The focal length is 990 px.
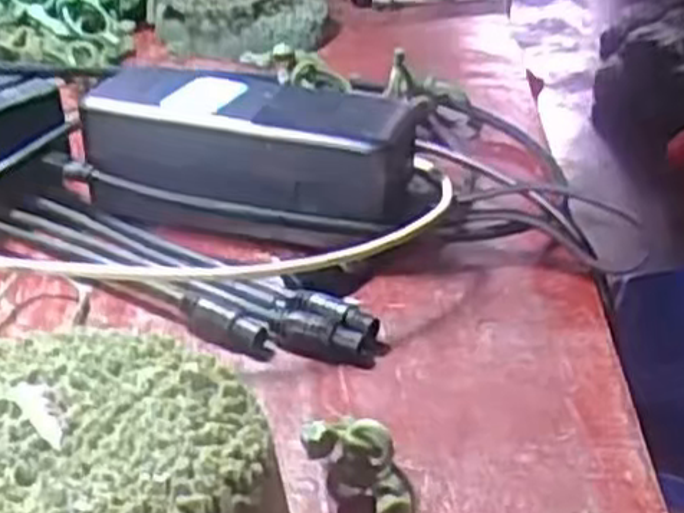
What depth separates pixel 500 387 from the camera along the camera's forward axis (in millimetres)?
327

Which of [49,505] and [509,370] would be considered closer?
[49,505]

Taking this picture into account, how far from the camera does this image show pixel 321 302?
1.155ft

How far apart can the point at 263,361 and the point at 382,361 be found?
0.04 metres

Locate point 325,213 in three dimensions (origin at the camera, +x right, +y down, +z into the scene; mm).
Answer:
(-6, -16, 382)

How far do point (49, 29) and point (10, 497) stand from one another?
406 millimetres

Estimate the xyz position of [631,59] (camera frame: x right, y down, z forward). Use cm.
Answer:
(67.5, -45.5, 233.4)

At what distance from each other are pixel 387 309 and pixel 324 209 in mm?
47

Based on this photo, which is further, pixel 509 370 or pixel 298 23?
pixel 298 23

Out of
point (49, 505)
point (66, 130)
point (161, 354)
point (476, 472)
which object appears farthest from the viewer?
point (66, 130)

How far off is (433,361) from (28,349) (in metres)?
0.14

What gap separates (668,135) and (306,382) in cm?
198.6

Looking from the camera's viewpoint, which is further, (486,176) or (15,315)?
(486,176)

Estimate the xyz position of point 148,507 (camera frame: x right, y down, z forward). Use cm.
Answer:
(-4.1, 5.4, 20.9)

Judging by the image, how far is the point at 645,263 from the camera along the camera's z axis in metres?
1.93

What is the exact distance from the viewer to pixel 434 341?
0.35 m

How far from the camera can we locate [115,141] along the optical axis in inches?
16.03

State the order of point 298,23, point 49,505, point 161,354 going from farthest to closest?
point 298,23, point 161,354, point 49,505

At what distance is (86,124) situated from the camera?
0.41 meters

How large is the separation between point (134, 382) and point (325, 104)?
190 millimetres

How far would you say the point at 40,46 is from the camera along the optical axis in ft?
1.82

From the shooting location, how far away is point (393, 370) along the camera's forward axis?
33.2 centimetres

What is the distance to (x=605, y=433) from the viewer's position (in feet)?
1.00
